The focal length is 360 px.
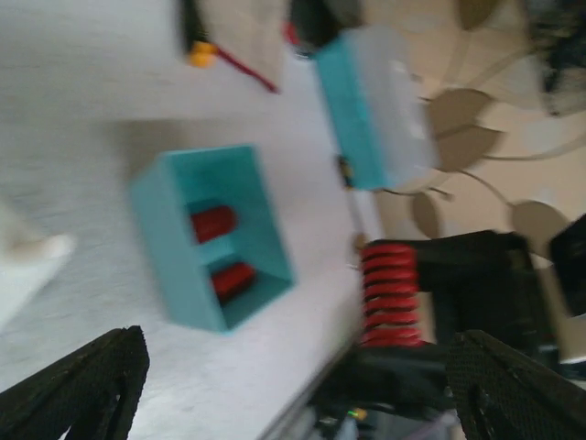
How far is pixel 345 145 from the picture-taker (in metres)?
0.621

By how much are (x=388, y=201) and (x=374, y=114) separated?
225 mm

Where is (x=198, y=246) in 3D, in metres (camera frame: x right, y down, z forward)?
(-0.097, 0.021, 0.345)

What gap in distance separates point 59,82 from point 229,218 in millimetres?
175

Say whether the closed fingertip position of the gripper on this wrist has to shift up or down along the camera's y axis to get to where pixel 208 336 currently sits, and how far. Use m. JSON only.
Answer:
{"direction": "down", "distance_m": 0.074}

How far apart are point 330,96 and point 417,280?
0.508 meters

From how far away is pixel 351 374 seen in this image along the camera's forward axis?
1.602ft

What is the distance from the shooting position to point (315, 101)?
598 mm

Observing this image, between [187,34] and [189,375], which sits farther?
[187,34]

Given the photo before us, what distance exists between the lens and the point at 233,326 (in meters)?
0.282

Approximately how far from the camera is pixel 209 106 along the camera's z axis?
39.9cm

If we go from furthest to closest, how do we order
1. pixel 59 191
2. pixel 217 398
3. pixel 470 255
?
pixel 217 398, pixel 59 191, pixel 470 255

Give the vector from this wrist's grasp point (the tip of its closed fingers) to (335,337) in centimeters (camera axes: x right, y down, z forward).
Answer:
(5.2, 12.9, 41.8)

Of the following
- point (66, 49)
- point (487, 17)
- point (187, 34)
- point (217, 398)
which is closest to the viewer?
point (66, 49)

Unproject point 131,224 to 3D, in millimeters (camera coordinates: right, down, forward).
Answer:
(-142, 0, 301)

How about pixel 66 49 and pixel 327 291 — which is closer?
pixel 66 49

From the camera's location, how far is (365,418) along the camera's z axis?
511 mm

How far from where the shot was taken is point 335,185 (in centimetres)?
59.8

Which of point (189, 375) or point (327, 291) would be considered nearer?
point (189, 375)

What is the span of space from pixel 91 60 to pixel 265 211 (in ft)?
0.648

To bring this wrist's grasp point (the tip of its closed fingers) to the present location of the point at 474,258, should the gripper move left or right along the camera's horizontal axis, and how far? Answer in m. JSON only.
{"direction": "right", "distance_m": 0.086}

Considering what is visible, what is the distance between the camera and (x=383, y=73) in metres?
0.577

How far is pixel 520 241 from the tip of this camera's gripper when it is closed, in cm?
15.2

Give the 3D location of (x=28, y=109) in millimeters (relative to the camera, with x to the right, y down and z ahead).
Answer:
(-196, -83, 255)

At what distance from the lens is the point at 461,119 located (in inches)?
25.48

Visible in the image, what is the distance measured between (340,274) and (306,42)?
0.384 m
